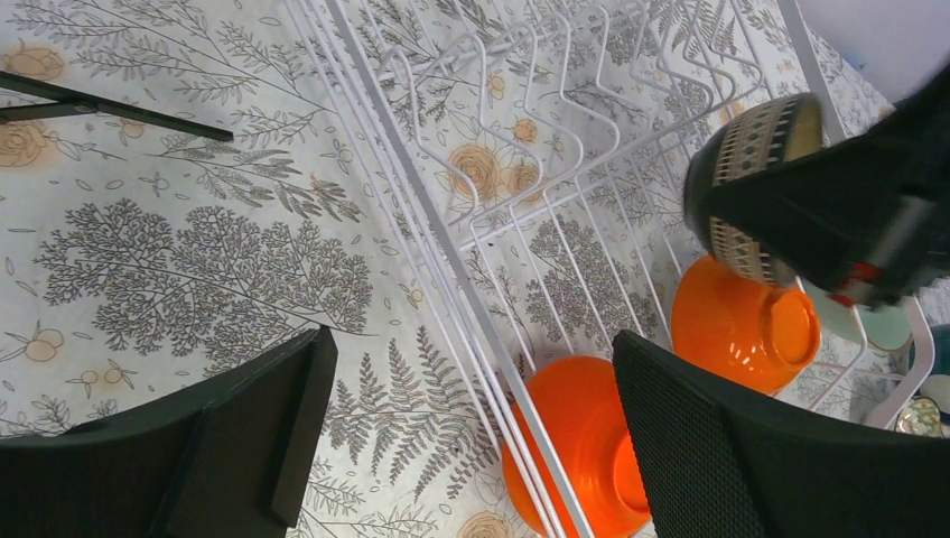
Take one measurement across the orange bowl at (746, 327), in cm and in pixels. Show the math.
Physical span ≈ 10.2 cm
Edges: (674, 300), (814, 354)
Span in the image = √((814 − 674)² + (354 − 300)²) = 150 px
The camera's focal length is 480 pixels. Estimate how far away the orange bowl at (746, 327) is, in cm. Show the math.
Distance from the camera = focal length × physical span ÷ span in the image = 480 × 10.2 ÷ 150 = 32.6 cm
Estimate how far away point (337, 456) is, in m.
0.266
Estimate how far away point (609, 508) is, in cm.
24.7
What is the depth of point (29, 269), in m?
0.219
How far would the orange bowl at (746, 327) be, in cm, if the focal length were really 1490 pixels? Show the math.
Distance from the camera = focal length × physical span ÷ span in the image = 1490 × 10.2 ÷ 150 = 101.3 cm
